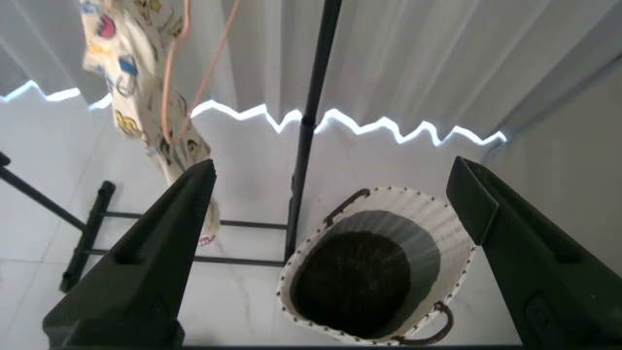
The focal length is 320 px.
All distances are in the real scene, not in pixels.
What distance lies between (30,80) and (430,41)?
1.608m

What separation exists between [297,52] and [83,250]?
1002 millimetres

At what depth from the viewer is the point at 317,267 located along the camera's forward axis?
1105mm

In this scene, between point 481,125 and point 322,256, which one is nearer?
point 322,256

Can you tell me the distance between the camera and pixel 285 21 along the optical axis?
3.335ft

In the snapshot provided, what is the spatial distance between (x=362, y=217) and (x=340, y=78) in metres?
0.566

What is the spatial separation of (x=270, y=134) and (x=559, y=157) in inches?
44.17

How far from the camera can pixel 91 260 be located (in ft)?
3.496

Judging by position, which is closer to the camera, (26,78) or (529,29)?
(529,29)

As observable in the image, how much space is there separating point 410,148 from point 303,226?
618 mm

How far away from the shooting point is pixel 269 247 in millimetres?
1153

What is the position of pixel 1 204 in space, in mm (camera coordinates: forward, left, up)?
(1101, 1105, -112)

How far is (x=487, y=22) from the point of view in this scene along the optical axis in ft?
3.271

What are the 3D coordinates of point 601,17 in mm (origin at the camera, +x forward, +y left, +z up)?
(950, -885, 476)

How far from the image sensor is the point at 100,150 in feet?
4.110

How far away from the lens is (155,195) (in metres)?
1.204

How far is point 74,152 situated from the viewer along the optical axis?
123.2 cm

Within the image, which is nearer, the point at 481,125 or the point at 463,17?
the point at 463,17

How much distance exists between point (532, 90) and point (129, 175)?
159.7 centimetres

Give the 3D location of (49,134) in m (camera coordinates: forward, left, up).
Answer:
(1.248, 1.057, 0.156)

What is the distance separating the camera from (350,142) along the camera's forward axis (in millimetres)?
1413
